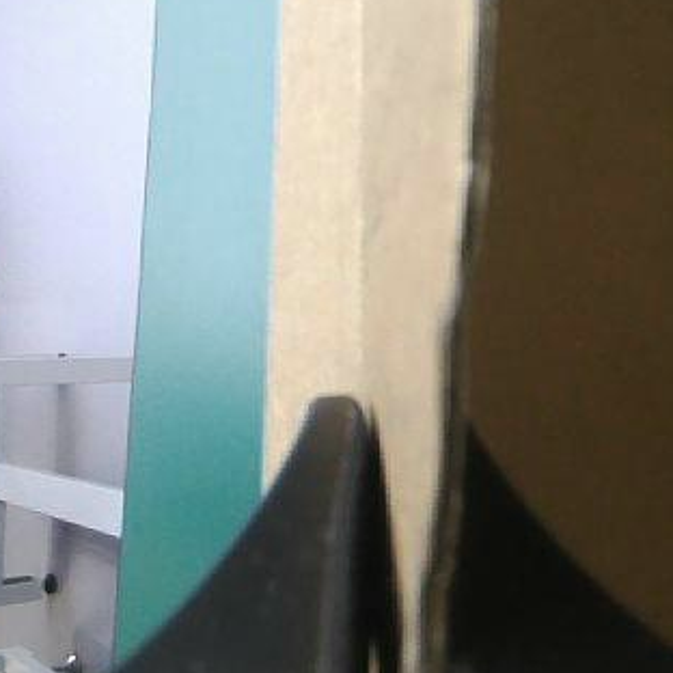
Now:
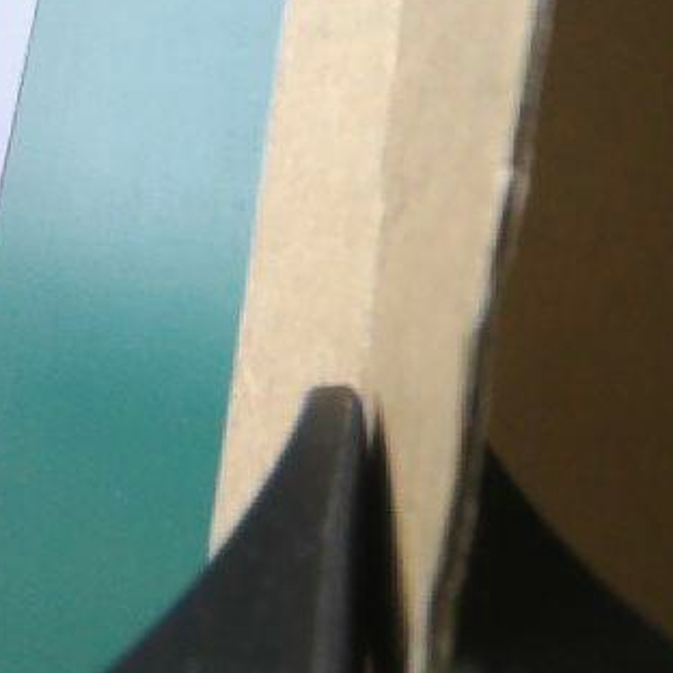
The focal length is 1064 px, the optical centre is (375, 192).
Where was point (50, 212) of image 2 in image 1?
[180, 325]
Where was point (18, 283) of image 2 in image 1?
[160, 398]
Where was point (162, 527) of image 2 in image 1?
hidden
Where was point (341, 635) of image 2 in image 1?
on the gripper
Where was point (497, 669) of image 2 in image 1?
on the gripper
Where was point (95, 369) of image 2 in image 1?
[239, 472]
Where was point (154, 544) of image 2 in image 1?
hidden
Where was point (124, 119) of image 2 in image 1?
[234, 225]
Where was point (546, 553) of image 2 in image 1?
on the gripper
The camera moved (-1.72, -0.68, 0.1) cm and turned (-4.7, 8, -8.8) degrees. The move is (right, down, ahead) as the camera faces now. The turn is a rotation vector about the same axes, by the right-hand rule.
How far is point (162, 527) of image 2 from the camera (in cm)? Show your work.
In image 1: hidden, so can't triangulate
Depth ~ 37.7 cm
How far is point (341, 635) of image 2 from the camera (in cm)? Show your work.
In image 1: it moves with the camera, so can't triangulate
Depth ~ 7.5 cm
